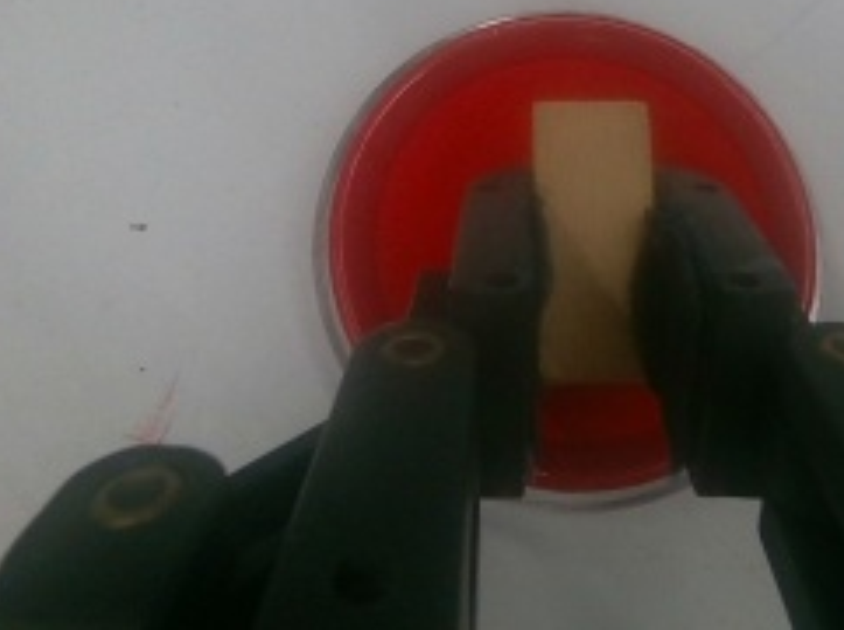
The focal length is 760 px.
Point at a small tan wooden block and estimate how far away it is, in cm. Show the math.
Pixel: (593, 134)
Edges: (593, 103), (593, 379)
Size in pixels = 379 - 103 = 276 px
Real size ≈ 3.5 cm
Distance = focal length * real size / size in pixels = 760 * 3.5 / 276 = 9.6 cm
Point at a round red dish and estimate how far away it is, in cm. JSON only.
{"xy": [439, 131], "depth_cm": 12.2}
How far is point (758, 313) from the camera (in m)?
0.074
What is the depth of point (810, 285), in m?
0.118
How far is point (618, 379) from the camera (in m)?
0.093
